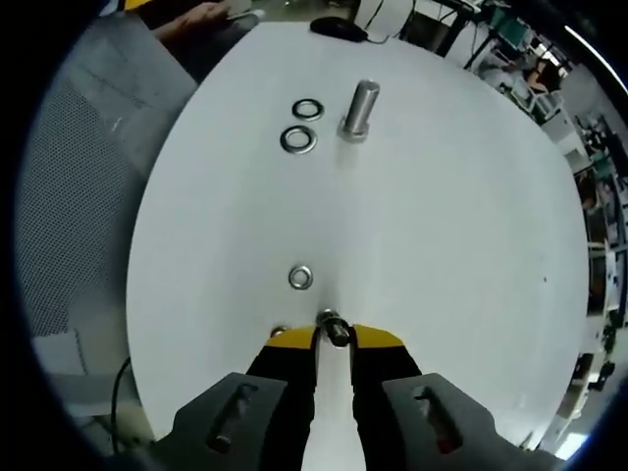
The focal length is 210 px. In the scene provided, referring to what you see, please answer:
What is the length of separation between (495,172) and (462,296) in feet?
0.65

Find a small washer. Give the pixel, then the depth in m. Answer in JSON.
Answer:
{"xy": [292, 278], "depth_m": 0.162}

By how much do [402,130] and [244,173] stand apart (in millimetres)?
180

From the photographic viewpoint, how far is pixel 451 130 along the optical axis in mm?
227

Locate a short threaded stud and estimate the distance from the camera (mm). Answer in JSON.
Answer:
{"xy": [359, 108], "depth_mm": 158}

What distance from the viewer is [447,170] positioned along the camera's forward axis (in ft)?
0.68

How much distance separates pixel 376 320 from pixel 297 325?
0.07m

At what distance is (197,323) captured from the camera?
144mm

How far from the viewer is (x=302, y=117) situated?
0.645 feet

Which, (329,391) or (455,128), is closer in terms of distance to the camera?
(329,391)

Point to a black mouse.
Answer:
(339,27)

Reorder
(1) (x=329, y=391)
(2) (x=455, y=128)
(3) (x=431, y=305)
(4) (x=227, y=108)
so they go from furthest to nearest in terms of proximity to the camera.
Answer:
(2) (x=455, y=128), (4) (x=227, y=108), (3) (x=431, y=305), (1) (x=329, y=391)

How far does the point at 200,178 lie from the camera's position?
171mm

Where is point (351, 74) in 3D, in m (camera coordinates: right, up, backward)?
(0.034, 0.225, -0.226)

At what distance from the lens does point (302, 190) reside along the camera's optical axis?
0.18 m

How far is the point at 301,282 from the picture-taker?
0.16 meters

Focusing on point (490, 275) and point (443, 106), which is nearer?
point (490, 275)

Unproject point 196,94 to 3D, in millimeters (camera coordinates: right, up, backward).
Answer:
(-179, 193, -194)

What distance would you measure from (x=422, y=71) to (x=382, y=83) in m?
0.13

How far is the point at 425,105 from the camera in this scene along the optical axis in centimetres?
23.1
